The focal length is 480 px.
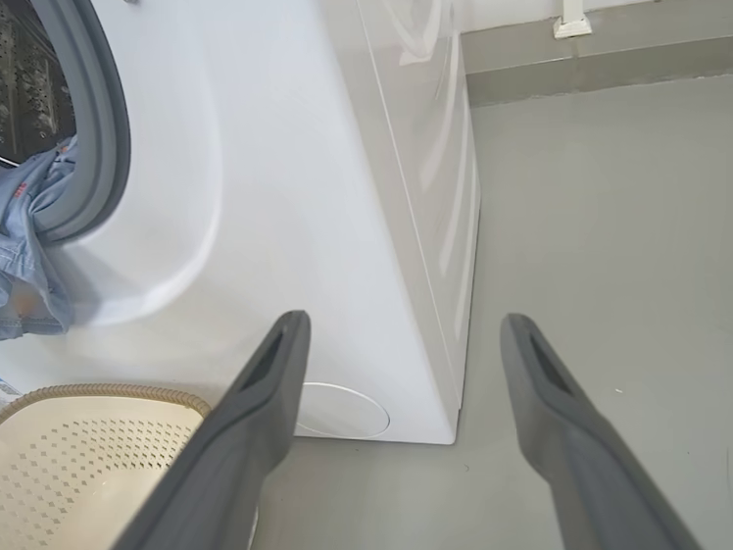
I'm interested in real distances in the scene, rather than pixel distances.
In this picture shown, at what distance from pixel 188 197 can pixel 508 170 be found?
0.567m

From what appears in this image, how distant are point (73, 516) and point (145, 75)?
1.714ft

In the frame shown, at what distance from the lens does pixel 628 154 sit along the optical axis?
0.691m

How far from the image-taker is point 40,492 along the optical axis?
0.534 metres

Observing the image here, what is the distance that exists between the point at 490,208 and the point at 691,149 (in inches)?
11.90

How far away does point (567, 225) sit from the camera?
2.093ft

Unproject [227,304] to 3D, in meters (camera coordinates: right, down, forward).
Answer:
(-0.103, 0.021, 0.368)

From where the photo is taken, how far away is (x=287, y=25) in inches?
7.96

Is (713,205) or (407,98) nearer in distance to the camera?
(407,98)

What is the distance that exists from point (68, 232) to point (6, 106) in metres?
0.310

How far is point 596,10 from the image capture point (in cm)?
90.3

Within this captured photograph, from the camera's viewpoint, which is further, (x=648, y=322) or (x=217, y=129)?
(x=648, y=322)

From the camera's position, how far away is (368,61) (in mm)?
246

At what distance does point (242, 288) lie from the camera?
0.349 metres

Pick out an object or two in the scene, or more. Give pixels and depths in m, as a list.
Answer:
- low kerb [694,22]: 0.777 m

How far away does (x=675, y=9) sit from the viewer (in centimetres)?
82.3

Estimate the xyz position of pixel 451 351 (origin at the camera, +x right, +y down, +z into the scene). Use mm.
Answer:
(79, 70, 448)

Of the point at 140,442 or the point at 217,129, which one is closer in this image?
the point at 217,129
